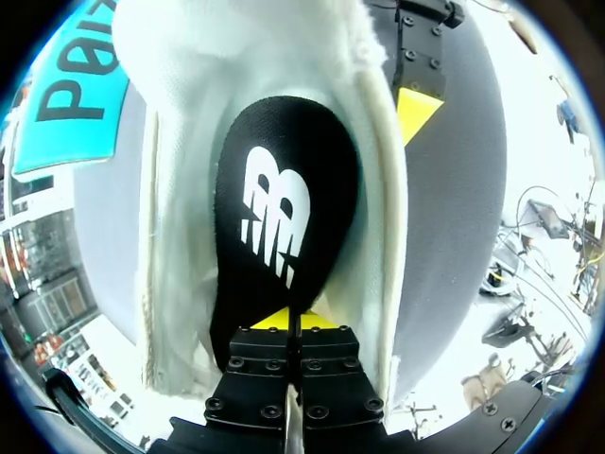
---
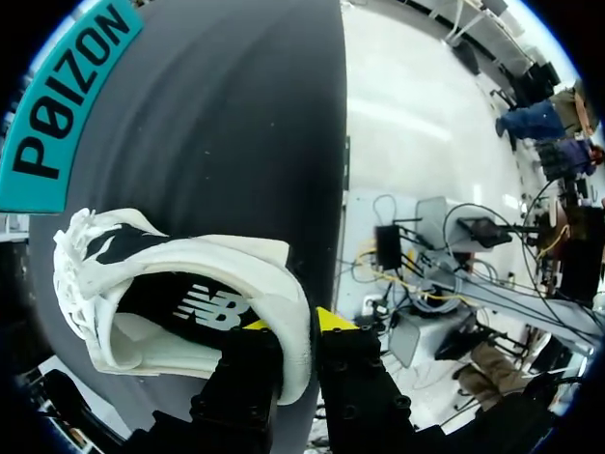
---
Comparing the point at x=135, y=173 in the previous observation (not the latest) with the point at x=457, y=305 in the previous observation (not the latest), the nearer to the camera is the point at x=457, y=305 in the previous observation (not the latest).
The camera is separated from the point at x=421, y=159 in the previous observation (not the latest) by 10cm.
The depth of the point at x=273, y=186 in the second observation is 17cm.
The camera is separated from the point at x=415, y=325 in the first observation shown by 13cm.
